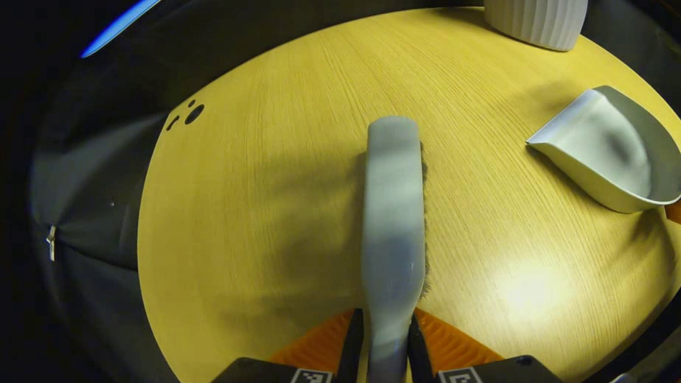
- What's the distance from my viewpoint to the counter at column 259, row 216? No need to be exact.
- 23 cm.
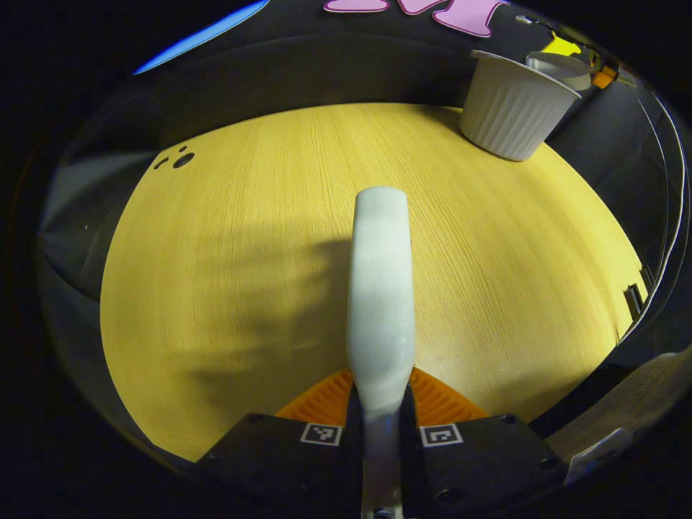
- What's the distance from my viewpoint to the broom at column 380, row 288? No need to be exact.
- 11 cm.
